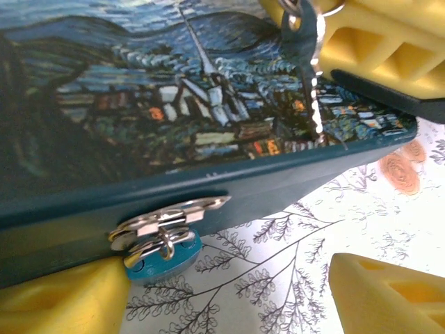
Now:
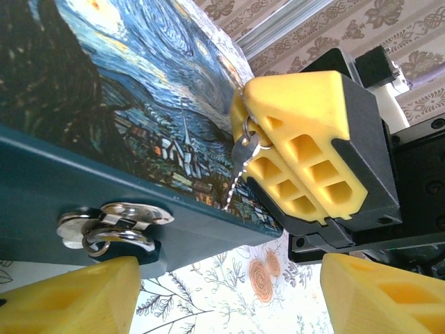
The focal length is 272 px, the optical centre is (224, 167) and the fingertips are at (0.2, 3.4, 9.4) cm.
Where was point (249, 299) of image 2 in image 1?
[389, 196]
